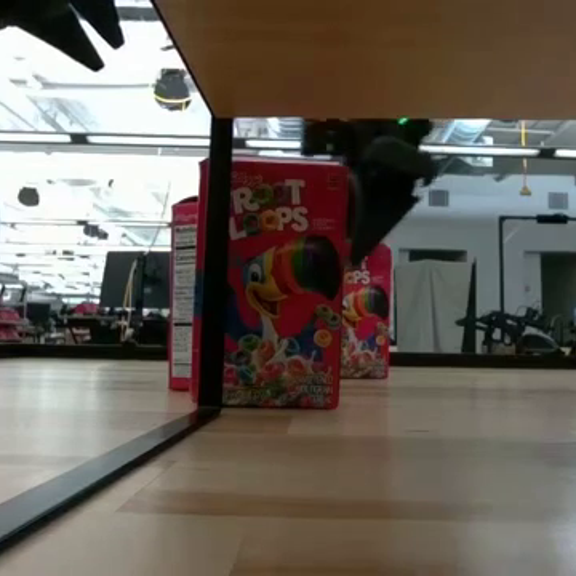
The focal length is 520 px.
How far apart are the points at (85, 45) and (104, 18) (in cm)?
6.1
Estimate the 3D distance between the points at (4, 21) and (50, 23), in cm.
4.9
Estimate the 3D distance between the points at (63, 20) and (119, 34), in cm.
7.3
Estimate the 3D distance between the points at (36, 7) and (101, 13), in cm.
8.0
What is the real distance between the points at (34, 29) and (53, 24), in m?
0.016
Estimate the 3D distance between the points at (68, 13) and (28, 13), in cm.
3.1
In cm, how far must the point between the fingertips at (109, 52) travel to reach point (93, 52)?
2.7
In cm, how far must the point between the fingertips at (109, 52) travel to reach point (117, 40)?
3.1
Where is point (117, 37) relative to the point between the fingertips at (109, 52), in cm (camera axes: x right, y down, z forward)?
1.6, 0.1, -2.6
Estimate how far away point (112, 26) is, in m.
0.405
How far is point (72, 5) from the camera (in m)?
0.383
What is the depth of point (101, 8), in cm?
39.6
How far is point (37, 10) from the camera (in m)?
0.432
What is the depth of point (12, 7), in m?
0.436
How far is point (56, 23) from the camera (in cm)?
43.9
